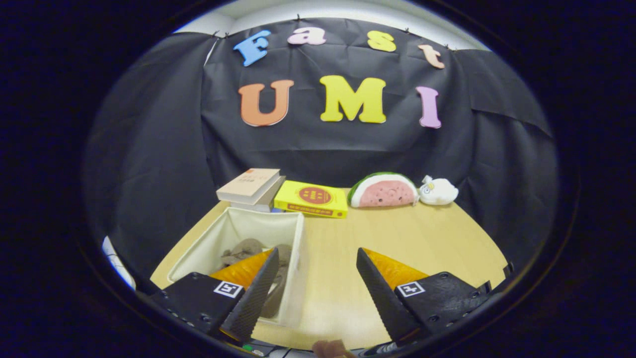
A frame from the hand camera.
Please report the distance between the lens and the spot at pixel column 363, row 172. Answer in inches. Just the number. 35.4
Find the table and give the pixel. column 397, row 238
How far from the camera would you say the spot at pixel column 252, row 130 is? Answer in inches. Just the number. 32.9
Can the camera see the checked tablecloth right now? Nope.
